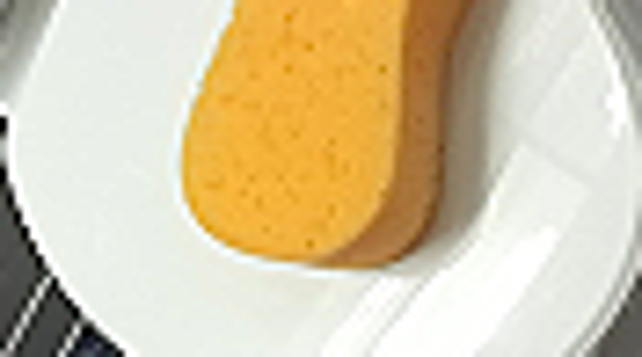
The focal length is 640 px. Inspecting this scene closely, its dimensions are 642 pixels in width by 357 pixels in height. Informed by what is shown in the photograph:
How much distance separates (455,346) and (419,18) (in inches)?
6.00

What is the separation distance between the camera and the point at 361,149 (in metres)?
0.288

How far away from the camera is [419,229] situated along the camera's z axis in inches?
11.92

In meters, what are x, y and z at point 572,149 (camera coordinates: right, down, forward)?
(0.111, -0.013, 0.280)

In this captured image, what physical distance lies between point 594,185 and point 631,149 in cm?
2.1

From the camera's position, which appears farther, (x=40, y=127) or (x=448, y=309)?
(x=40, y=127)

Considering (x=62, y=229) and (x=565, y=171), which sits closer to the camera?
(x=565, y=171)

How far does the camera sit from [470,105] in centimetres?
30.8

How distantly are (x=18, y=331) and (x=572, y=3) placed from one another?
101.1 cm

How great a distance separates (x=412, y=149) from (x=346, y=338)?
0.358 ft

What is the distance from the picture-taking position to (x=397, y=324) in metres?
0.314

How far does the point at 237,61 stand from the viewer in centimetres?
32.6

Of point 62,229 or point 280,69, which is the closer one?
point 280,69

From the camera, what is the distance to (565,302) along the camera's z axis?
272mm

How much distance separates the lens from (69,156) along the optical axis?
48.1cm

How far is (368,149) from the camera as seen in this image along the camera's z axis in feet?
0.939

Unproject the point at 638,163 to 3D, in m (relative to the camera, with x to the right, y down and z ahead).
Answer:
(0.133, -0.006, 0.265)

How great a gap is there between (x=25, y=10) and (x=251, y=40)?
0.364 meters

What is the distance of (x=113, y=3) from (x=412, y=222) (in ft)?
1.028

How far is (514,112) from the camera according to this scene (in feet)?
0.973

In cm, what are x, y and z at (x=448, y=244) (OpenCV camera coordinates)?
(6.1, 3.2, 30.3)
